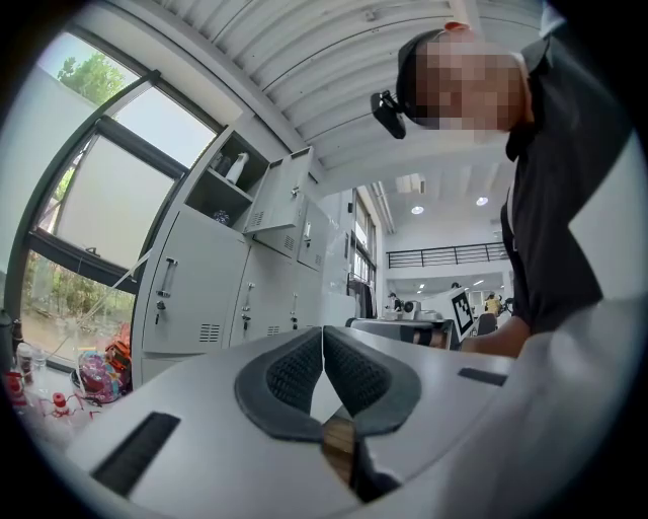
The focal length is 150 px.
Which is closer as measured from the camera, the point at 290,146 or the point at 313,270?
the point at 313,270

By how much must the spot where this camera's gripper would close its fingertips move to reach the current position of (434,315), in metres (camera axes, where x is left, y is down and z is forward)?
(-0.134, 0.022, 0.052)

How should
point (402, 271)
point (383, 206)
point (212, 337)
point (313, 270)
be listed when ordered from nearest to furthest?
point (212, 337) < point (313, 270) < point (383, 206) < point (402, 271)

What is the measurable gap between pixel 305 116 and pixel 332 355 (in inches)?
76.63

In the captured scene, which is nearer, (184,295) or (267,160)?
(184,295)

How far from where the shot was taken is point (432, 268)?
19.166 feet

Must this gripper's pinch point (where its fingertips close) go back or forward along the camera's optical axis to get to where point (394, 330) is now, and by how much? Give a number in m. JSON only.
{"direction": "forward", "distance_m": 0.039}

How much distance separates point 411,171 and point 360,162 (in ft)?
2.033

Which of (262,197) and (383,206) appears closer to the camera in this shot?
(262,197)

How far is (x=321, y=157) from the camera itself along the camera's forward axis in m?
1.781

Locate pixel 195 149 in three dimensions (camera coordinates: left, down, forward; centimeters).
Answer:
(109.0, -91.8, 91.5)

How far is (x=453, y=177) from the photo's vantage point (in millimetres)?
3867

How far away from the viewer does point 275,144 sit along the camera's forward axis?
4.420 feet

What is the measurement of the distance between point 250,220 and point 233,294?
302 mm

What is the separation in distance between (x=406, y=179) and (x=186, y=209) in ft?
18.848

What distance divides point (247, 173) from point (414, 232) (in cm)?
710.7

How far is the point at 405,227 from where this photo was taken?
641.4 centimetres

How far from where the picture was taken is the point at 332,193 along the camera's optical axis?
2.035 m

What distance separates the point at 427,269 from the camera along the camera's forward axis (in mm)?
5943

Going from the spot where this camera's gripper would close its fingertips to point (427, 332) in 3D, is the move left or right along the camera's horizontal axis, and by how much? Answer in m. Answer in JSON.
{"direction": "right", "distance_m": 0.119}

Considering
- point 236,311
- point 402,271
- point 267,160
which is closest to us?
point 236,311

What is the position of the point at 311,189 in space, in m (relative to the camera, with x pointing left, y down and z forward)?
(0.154, -0.868, 1.863)

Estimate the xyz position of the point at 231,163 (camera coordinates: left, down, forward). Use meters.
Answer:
(0.485, -0.491, 0.662)

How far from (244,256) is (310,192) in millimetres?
1531

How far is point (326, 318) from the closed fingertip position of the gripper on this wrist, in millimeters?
1011

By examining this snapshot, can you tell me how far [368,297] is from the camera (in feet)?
8.567

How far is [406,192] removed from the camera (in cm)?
494.1
